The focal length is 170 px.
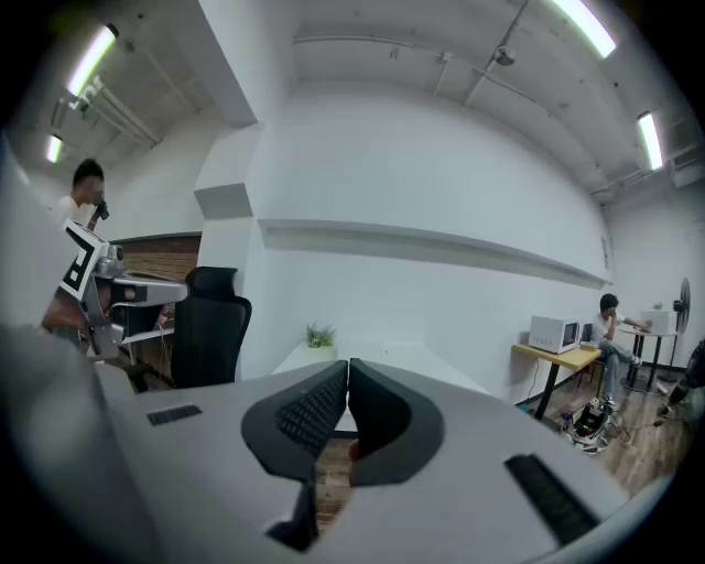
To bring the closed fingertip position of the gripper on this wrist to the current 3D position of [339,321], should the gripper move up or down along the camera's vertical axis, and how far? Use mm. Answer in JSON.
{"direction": "down", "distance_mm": 211}

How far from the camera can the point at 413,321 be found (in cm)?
103.7

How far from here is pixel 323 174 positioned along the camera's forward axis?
925 millimetres

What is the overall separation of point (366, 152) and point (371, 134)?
201 millimetres

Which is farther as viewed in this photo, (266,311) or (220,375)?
(266,311)

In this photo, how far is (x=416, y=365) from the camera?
70.4 cm

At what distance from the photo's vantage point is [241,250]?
0.852 m

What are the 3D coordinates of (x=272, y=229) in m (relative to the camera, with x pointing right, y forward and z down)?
(-0.559, 1.060, -0.342)

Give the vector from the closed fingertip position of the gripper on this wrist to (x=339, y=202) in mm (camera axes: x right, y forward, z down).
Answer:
(-72, 809, -501)

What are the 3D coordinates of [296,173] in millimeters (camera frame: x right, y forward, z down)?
(-358, 921, -669)

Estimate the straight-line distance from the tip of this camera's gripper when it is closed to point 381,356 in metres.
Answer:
0.783

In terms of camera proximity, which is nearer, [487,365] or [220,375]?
[220,375]

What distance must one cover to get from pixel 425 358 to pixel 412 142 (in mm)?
1446

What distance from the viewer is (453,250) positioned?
3.608 feet

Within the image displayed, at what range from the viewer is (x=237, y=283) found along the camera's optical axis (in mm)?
831

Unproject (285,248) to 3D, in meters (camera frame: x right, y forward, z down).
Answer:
(-0.452, 1.056, -0.205)

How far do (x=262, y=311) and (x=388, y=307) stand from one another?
82.2cm

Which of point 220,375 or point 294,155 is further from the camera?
point 294,155

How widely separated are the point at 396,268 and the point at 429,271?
0.238 meters

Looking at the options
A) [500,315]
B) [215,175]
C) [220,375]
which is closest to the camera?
[220,375]

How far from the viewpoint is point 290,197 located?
2.978 feet

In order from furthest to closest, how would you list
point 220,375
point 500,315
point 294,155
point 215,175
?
1. point 500,315
2. point 294,155
3. point 215,175
4. point 220,375

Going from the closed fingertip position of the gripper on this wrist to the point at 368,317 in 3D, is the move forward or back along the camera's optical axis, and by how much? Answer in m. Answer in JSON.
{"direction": "forward", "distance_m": 0.923}

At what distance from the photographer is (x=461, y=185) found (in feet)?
3.178

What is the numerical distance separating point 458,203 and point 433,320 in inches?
31.89

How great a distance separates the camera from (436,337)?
103.1 cm

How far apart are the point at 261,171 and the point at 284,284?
744 millimetres
